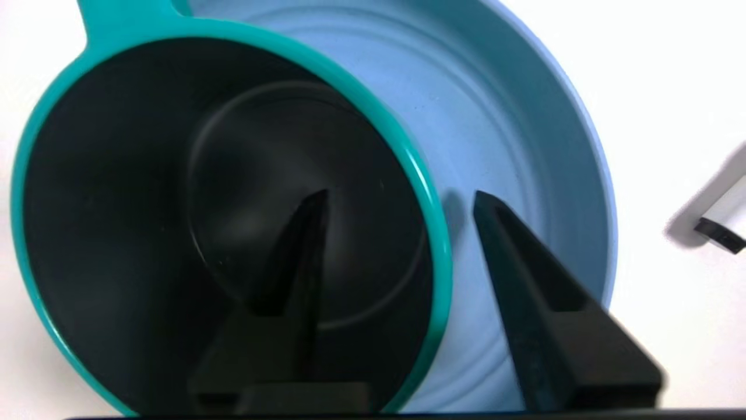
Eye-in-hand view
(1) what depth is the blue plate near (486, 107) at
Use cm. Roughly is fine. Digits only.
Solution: 13
